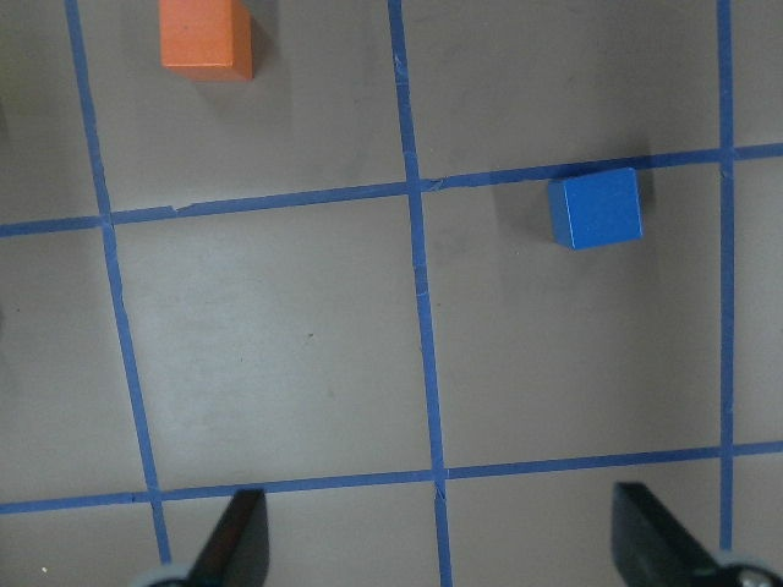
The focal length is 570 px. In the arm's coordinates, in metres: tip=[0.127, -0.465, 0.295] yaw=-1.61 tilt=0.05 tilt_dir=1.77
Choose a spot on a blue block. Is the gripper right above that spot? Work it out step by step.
Blue block: at (593, 208)
Where the gripper would land: (426, 327)
Gap right in the picture ~ 0.115 m
Gap up in the picture ~ 0.091 m
Picture right, in the arm's axes = (cos(yaw), sin(yaw)) = (cos(-1.61), sin(-1.61)) = (-0.039, -0.999)
Picture up, in the arm's axes = (-sin(yaw), cos(yaw)) = (0.999, -0.039)
Move = gap right * picture right + gap up * picture up = 0.115 * (-0.039, -0.999) + 0.091 * (0.999, -0.039) = (0.086, -0.118) m
Target = tip + move = (0.127, -0.465) + (0.086, -0.118) = (0.213, -0.583) m
Length of the move = sqrt(0.086**2 + (-0.118)**2) = 0.146 m
Lined up (within 0.02 m)? 0.146 >= 0.02, so no
